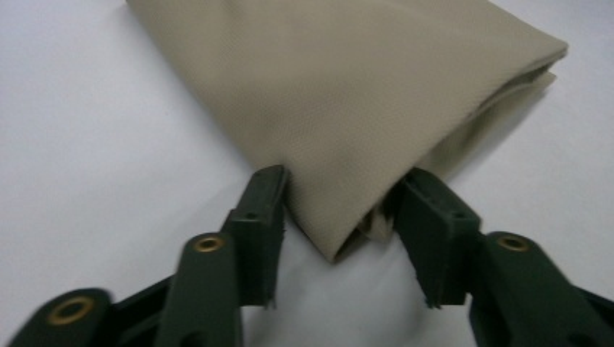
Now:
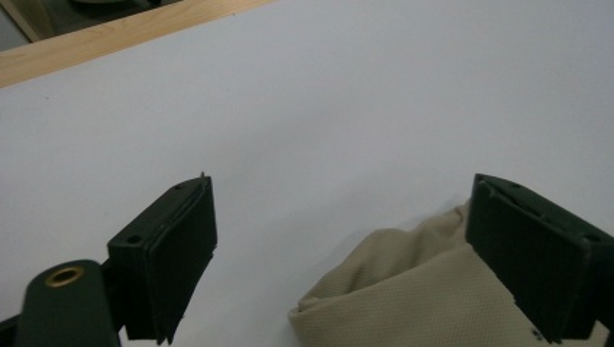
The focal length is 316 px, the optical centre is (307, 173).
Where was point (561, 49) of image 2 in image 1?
out of view
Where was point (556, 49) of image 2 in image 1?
out of view
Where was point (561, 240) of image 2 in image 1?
on the gripper
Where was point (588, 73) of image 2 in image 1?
out of view
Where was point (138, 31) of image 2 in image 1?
out of view
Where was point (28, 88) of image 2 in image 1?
out of view
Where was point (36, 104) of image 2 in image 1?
out of view
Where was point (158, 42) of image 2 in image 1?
out of view
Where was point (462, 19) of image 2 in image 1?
out of view
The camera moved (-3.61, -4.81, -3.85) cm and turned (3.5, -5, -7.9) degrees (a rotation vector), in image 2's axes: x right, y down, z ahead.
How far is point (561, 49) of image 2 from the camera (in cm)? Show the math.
Match in image 1: out of view, so can't triangulate
Depth ~ 27.0 cm
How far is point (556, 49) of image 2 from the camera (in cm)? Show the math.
Match in image 1: out of view, so can't triangulate
Depth ~ 27.0 cm
